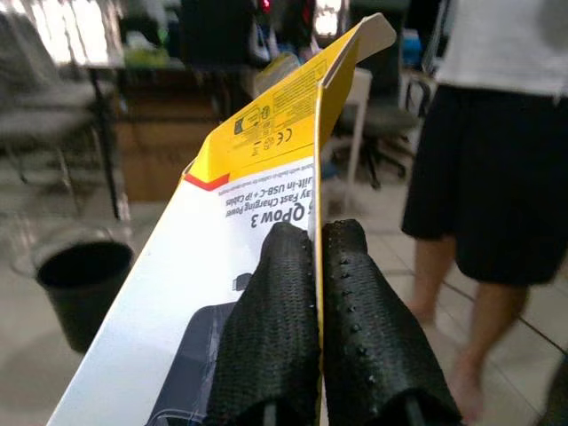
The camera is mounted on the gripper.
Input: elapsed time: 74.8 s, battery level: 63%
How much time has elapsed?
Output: The elapsed time is 74.8 s.
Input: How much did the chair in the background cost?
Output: I can't tell what the chair cost from a photo.
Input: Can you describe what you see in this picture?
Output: My dark gripper fingers are holding the edge of a white and yellow cardboard charger package, with a person in dark shorts, a black bin and some office furniture blurred behind it.
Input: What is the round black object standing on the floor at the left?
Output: A black bin or bucket
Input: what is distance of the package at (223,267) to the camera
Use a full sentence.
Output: In camera coordinates, the package at (223,267) has a depth of 13.0 cm.
